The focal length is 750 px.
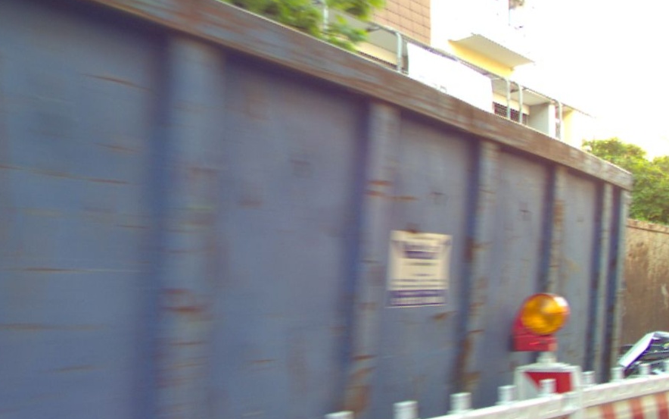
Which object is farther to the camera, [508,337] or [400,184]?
[508,337]

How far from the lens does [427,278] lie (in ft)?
10.9

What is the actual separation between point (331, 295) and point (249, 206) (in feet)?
1.99

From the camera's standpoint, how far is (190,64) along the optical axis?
6.22 ft

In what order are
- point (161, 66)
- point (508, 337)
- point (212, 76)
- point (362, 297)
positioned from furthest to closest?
point (508, 337) → point (362, 297) → point (212, 76) → point (161, 66)

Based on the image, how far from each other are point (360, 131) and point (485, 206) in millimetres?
1079

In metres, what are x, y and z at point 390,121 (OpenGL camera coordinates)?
(0.19, 0.30, -2.94)

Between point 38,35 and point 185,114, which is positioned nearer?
point 38,35

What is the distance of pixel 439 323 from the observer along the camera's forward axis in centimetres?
345

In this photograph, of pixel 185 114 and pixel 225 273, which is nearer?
pixel 185 114

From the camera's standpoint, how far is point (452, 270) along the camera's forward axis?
3.55 meters

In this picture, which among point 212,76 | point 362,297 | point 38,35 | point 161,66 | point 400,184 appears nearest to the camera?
point 38,35

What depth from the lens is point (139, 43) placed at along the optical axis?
67.4 inches

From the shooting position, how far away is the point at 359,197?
2875mm

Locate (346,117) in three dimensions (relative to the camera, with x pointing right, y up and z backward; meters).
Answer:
(0.02, 0.30, -2.74)

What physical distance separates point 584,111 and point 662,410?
23.9m

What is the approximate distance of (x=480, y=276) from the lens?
12.1 ft

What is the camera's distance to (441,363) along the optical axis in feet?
11.4

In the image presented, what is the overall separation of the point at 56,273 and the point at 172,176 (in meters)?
0.40

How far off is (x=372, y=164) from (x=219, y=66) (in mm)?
1071

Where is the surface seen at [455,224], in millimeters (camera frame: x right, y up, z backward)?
(510, -76, -3535)

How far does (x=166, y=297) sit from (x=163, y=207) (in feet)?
0.74

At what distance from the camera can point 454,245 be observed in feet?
11.6
